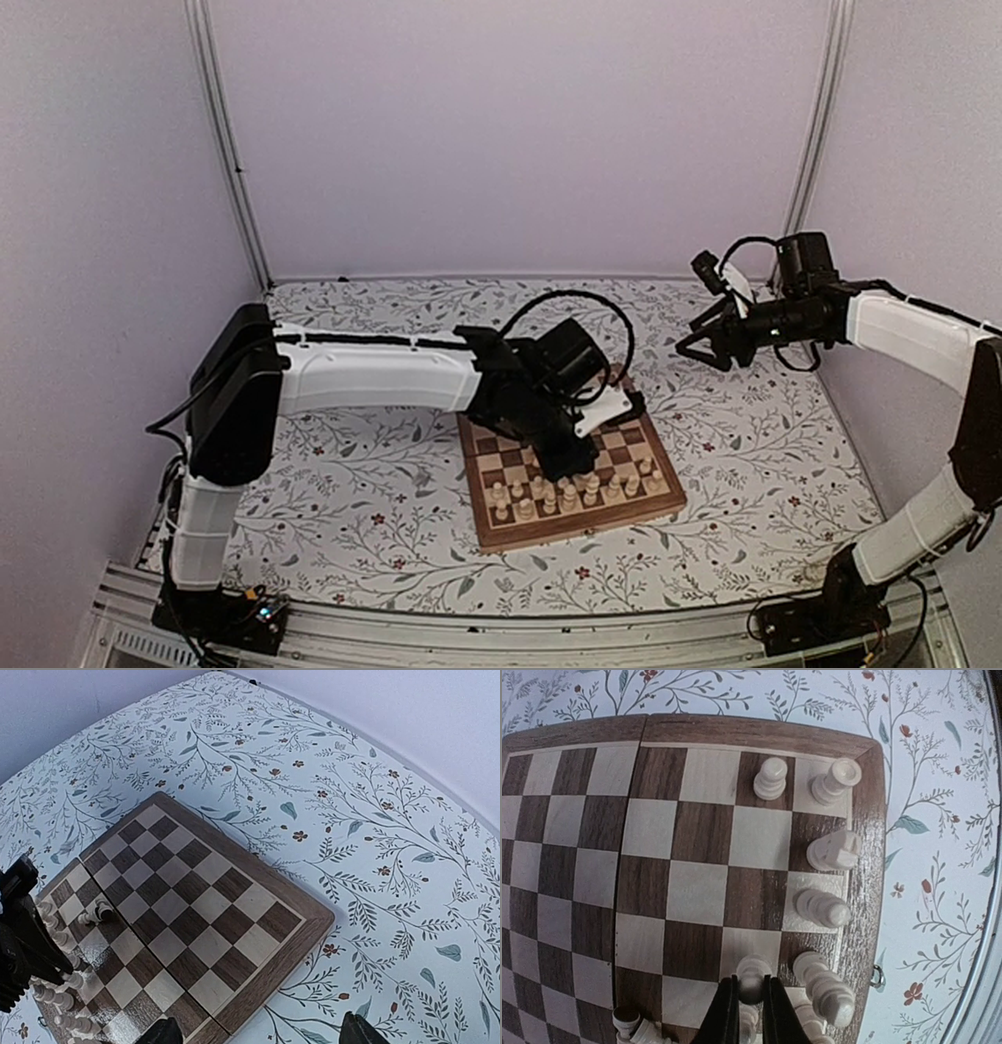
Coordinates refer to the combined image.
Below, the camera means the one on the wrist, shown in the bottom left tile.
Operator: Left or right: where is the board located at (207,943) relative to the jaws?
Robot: left
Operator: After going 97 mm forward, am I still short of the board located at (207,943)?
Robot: Yes
